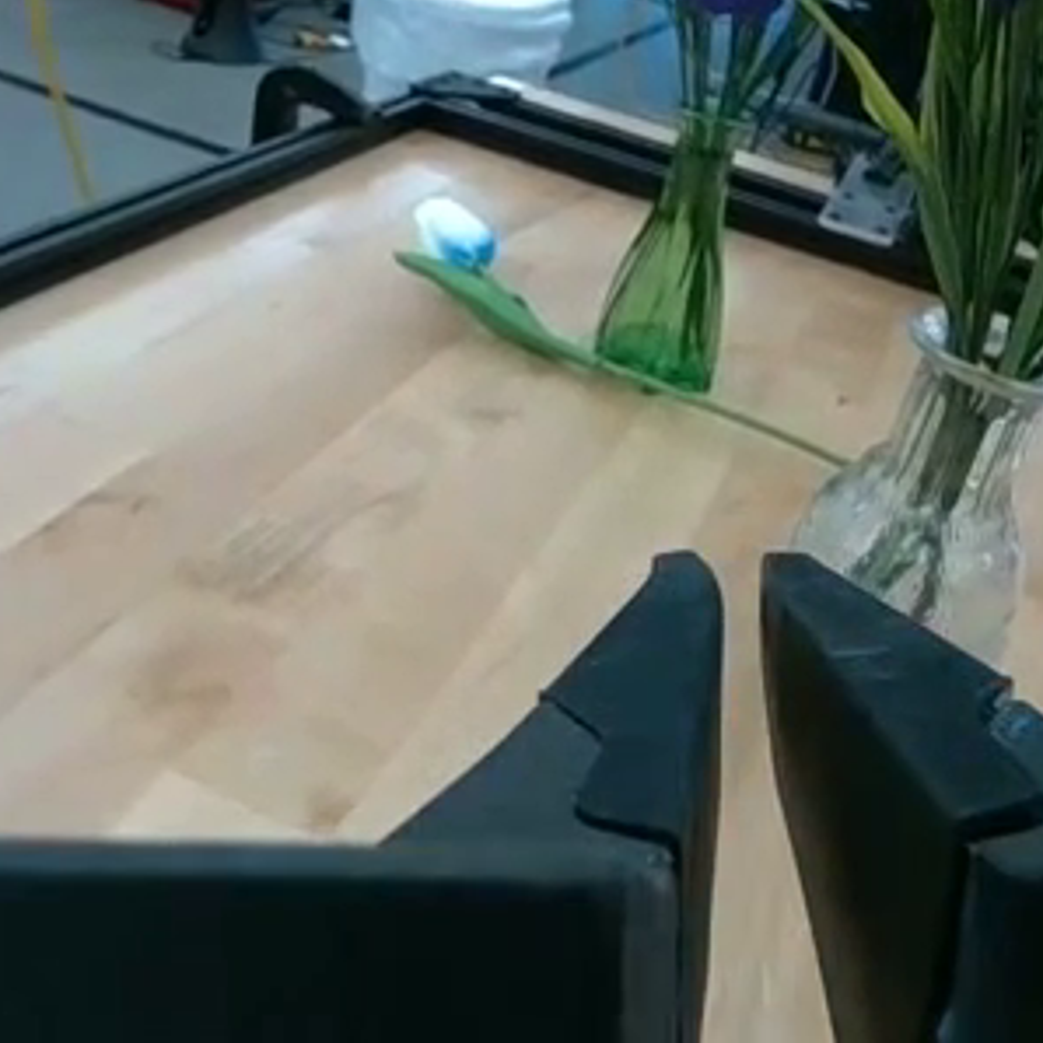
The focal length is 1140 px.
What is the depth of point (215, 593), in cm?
35.7
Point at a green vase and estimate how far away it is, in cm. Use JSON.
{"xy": [663, 302], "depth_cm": 52.5}
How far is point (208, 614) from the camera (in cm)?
34.9
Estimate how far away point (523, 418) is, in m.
0.489
